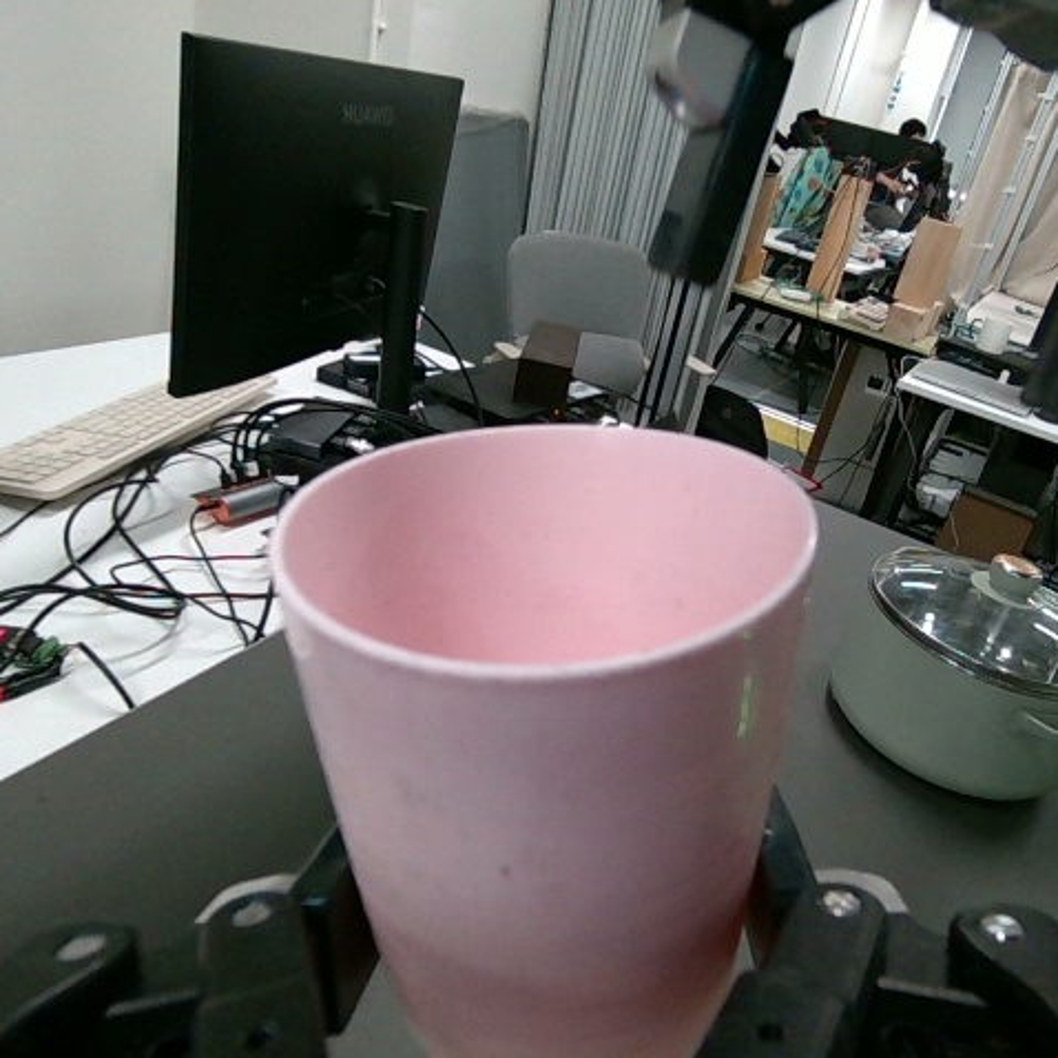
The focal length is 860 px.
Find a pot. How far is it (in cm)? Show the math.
Position in the image: (972, 693)
Endpoints: (925, 781), (1027, 562)
Span in pixels = √((1027 - 925)² + (781 - 562)²) = 242 px
True span ≈ 21.9 cm
Depth = focal length · true span / span in pixels = 860 · 21.9 / 242 = 77.8 cm
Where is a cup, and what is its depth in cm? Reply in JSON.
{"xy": [554, 702], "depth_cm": 8.2}
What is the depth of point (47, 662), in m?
0.674
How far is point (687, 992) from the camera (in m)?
0.115
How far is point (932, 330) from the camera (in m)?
2.619
